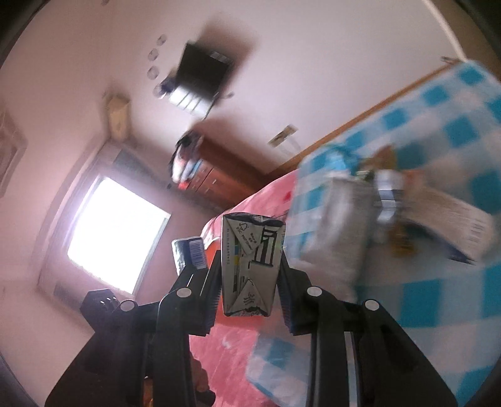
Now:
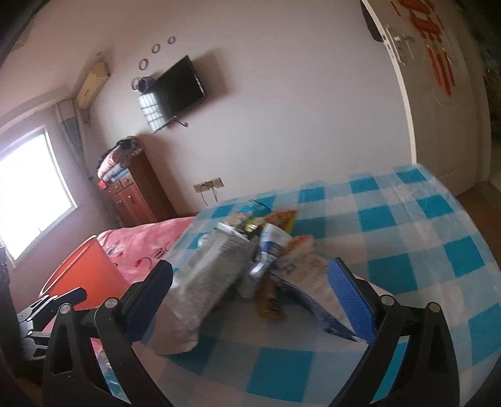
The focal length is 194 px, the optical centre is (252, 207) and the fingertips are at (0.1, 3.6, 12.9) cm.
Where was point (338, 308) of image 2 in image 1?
[457, 235]
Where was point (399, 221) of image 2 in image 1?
[480, 132]
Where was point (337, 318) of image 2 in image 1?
[457, 244]
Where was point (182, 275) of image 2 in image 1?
[322, 236]
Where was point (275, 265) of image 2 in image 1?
[401, 208]
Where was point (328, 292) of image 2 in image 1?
[447, 222]
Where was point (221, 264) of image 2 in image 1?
[356, 216]
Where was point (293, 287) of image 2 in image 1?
[420, 224]
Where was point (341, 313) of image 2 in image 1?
[459, 240]
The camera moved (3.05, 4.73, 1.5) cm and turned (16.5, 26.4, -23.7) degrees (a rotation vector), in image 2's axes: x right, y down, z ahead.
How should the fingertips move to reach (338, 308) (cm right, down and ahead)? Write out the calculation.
Match in image 1: (457, 235)
Lens distortion: too large to triangulate
Depth by eye ≈ 14.5 cm
Right of the camera ≈ 7.9 cm
Down from the camera ≈ 9.2 cm
From the fingertips = (right, down, depth) − fingertips = (7.9, 9.2, 14.5) − (0.1, 3.6, 12.9) = (7.8, 5.6, 1.6) cm
If I closed now, would that point be between the fingertips? no
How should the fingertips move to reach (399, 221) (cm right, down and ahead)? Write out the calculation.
Match in image 1: (480, 132)
Lens distortion: too large to triangulate
Depth by eye ≈ 22.6 cm
Right of the camera ≈ 21.9 cm
Down from the camera ≈ 2.1 cm
From the fingertips = (right, down, depth) − fingertips = (21.9, 2.1, 22.6) − (0.1, 3.6, 12.9) = (21.8, -1.5, 9.7) cm
If I closed now, would that point be between the fingertips? no
